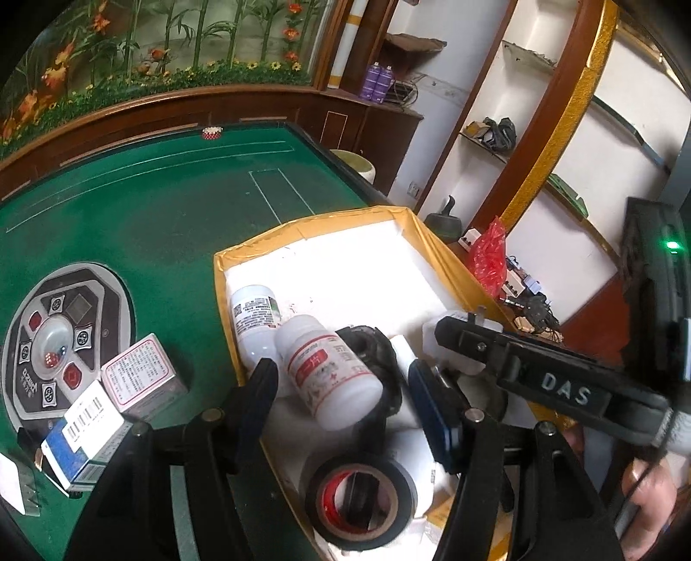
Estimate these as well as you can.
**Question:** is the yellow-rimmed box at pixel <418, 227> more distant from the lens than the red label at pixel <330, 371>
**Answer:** yes

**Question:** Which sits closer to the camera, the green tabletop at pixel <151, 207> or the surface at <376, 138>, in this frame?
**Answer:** the green tabletop at pixel <151, 207>

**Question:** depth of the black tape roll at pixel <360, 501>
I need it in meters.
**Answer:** approximately 0.121 m

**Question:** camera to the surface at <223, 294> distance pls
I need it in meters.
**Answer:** approximately 0.171 m

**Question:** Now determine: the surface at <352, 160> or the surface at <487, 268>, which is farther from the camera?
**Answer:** the surface at <352, 160>

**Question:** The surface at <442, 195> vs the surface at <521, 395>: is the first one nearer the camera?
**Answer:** no

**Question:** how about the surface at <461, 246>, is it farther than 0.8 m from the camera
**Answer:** yes

